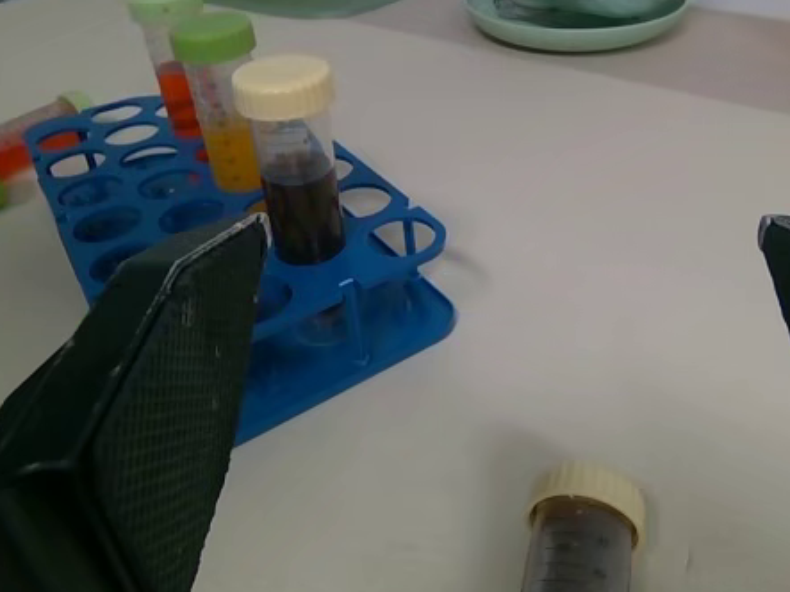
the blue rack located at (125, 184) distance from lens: 12 in
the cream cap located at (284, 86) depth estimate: 9 in
